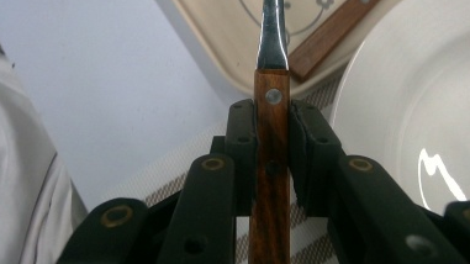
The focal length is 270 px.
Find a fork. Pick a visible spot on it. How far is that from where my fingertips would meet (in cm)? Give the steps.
Where the fingertips would meet: pixel (271, 131), depth: about 11.2 cm
Fork: pixel (272, 110), depth: about 9.3 cm
Forward = object depth - fingertip depth = 9.3 - 11.2 = -1.9 cm
Right of the fingertips: about -0.1 cm
Down from the fingertips: about -0.8 cm
Distance = sqrt(forward^2 + right^2 + down^2) = sqrt((-1.9)^2 + (-0.1)^2 + (-0.8)^2) = 2.1 cm
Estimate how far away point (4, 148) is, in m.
0.236
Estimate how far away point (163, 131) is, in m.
0.154
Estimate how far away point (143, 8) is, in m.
0.167
